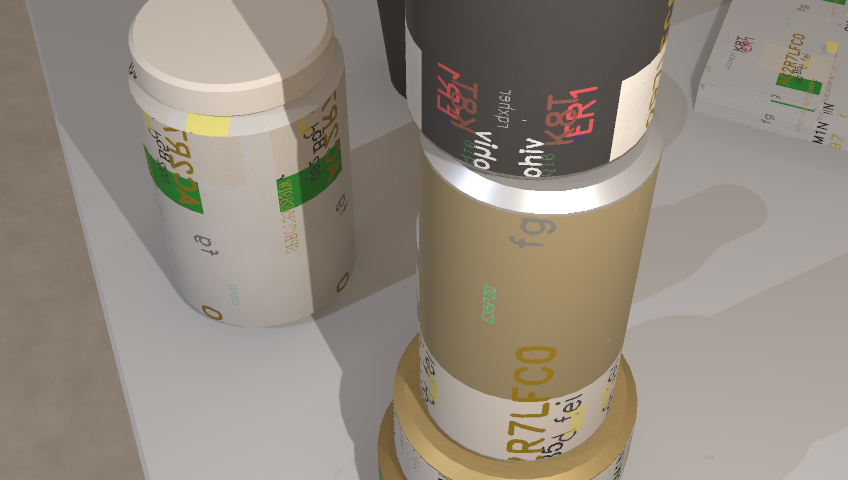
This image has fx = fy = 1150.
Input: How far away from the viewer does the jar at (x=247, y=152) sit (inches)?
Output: 16.8 in.
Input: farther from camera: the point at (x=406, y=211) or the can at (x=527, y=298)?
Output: The point at (x=406, y=211), I'd say.
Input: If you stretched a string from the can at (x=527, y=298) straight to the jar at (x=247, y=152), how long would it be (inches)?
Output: It's about 6.1 in.
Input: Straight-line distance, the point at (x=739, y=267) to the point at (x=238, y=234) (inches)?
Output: 9.1 in
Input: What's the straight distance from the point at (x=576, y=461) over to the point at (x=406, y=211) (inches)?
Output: roughly 8.1 in
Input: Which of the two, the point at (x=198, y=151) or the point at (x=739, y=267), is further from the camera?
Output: The point at (x=739, y=267) is the more distant one.
